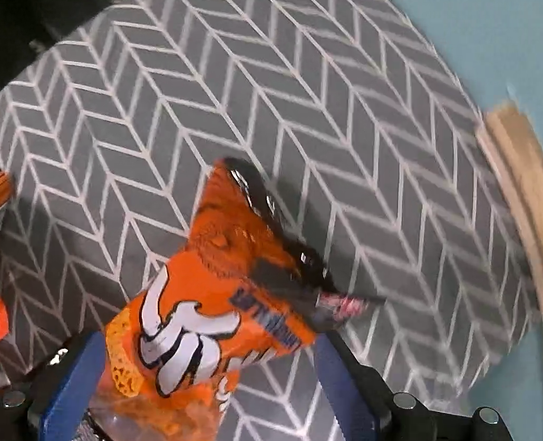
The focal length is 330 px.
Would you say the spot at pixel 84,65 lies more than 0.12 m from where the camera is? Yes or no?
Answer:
Yes.
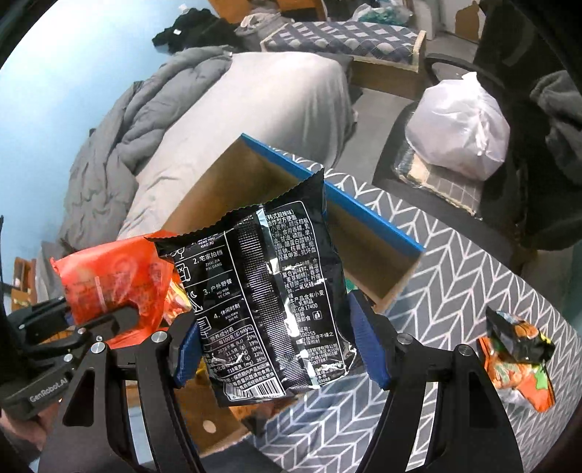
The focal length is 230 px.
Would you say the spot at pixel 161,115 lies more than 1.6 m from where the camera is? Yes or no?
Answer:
No.
